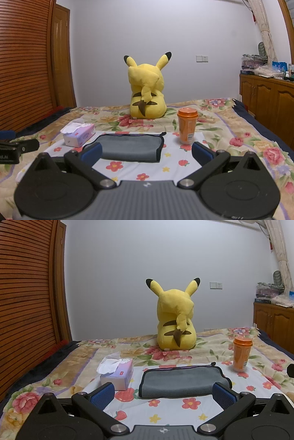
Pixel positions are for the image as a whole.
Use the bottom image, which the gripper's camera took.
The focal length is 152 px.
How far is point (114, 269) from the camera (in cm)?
159.7
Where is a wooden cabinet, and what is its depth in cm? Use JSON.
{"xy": [289, 324], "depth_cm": 117.2}
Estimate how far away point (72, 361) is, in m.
0.702
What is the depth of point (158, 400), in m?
0.438
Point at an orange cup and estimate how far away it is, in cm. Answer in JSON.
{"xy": [241, 354], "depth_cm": 53.9}
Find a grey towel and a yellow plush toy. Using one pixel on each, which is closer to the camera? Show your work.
Grey towel: pixel (181, 381), depth ≈ 51.4 cm
Yellow plush toy: pixel (176, 315), depth ≈ 82.8 cm
Comparison: 51.4 < 82.8
Answer: grey towel
